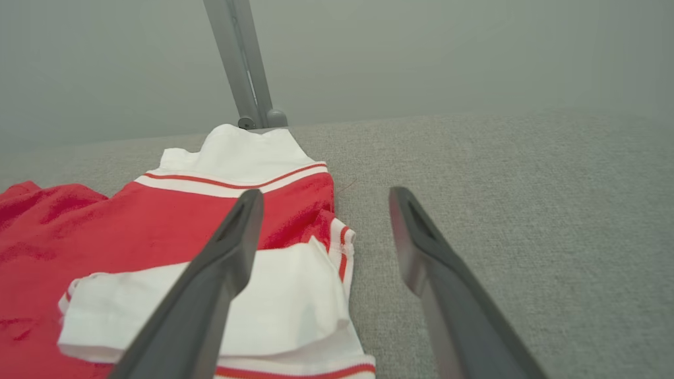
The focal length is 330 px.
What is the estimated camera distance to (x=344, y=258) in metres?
0.187

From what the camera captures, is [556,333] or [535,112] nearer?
[556,333]

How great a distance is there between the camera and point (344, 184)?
25.3 centimetres

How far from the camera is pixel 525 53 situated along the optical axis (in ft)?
1.872

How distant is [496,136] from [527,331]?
18.7 centimetres

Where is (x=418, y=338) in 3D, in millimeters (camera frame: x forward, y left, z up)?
(161, -39, -71)

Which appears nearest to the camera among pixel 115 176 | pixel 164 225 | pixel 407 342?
pixel 407 342

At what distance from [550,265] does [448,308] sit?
15.1cm

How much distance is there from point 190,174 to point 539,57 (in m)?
0.612

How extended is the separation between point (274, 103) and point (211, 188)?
0.454 meters

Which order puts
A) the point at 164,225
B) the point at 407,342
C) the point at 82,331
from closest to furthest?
the point at 82,331 < the point at 407,342 < the point at 164,225

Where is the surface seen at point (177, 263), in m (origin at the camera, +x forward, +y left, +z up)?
(0.184, 0.092, -0.043)

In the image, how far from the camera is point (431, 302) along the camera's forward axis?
7.8 cm

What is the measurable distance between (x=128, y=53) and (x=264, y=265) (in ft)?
1.987

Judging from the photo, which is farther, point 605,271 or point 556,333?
point 605,271

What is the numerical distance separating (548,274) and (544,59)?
540 millimetres

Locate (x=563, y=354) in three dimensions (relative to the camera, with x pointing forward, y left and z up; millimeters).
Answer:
(154, -102, -74)

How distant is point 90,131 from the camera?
673mm

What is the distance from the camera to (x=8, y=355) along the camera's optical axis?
147 millimetres

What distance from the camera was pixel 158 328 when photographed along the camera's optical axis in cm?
6.0

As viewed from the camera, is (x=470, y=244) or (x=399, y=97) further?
(x=399, y=97)

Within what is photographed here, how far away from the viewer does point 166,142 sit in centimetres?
35.4

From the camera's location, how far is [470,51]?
1.876ft
